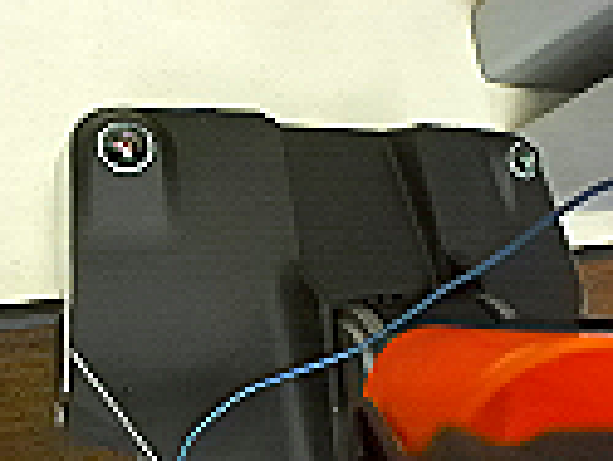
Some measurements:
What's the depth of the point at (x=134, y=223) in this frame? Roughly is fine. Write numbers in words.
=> Seventeen inches.
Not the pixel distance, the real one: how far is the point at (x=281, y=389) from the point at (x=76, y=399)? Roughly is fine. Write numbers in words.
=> Seven inches.
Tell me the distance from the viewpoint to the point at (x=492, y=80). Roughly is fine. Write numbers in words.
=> Thirty-nine inches.
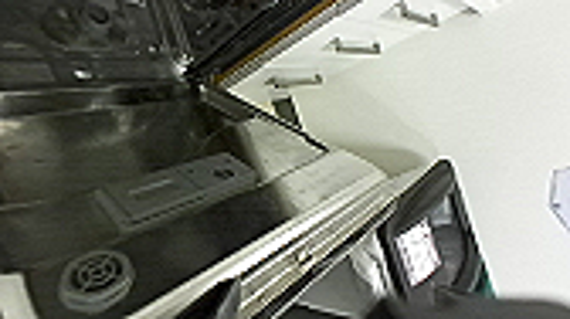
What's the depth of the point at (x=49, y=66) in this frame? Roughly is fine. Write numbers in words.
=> Twenty-four inches.
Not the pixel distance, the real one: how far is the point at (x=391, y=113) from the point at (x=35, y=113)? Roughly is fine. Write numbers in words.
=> Thirty-eight inches.
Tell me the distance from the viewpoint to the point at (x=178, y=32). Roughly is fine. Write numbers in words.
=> Thirty-one inches.
